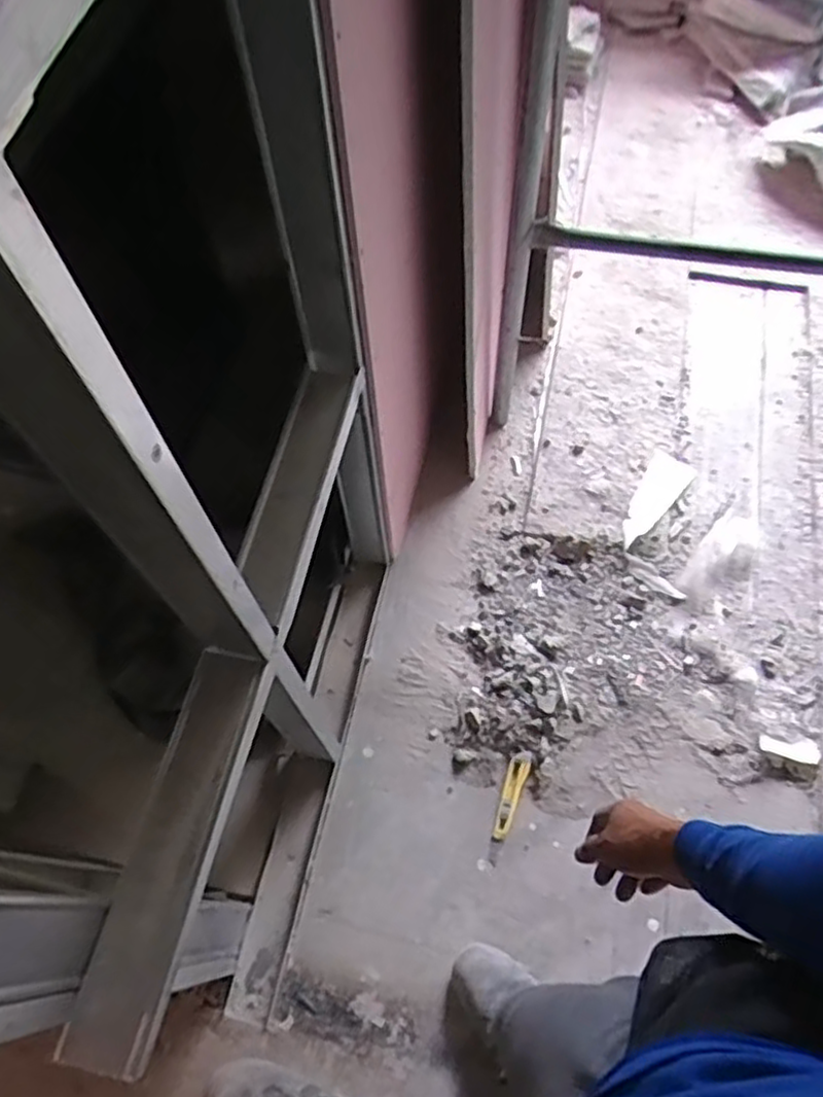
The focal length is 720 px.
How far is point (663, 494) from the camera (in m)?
1.55
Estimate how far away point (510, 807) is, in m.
1.28
